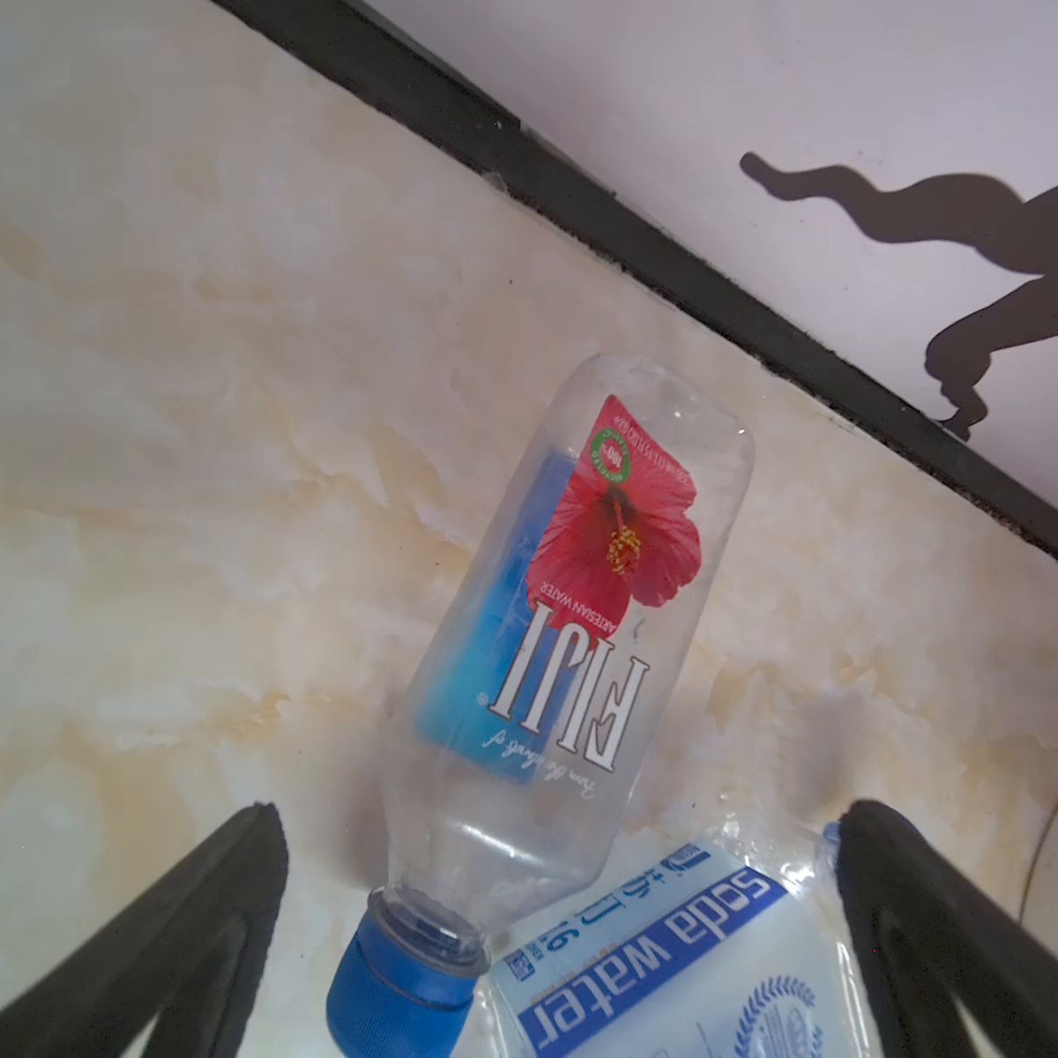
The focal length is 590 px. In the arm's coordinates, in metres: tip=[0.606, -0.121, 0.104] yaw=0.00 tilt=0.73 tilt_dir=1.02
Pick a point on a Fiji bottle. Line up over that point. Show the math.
Fiji bottle: pixel (580, 587)
Spot straight below the gripper: (486, 786)
Error right in the image ~ 0.021 m
Error up in the image ~ 0.038 m
Image right, in the arm's axes = (cos(yaw), sin(yaw)) = (cos(0.00), sin(0.00)) = (1.000, 0.000)
Image up, in the arm's axes = (-sin(yaw), cos(yaw)) = (0.000, 1.000)
Move = error right * image right + error up * image up = 0.021 * (1.000, 0.000) + 0.038 * (0.000, 1.000) = (0.021, 0.038) m
Target = tip + move = (0.606, -0.121) + (0.021, 0.038) = (0.627, -0.083) m
Distance to move = sqrt(0.021**2 + 0.038**2) = 0.043 m
Already lined up (within 0.02 m)? 0.043 >= 0.02, so no
